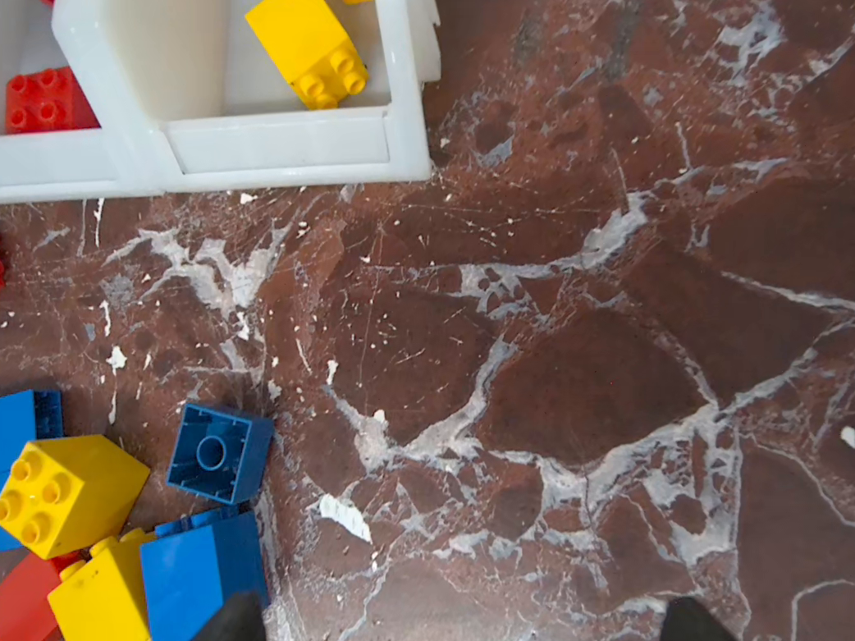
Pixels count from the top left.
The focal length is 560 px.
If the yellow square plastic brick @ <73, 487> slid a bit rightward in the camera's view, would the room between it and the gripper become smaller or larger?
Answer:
Smaller.
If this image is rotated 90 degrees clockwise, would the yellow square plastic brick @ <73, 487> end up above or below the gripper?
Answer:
Above.
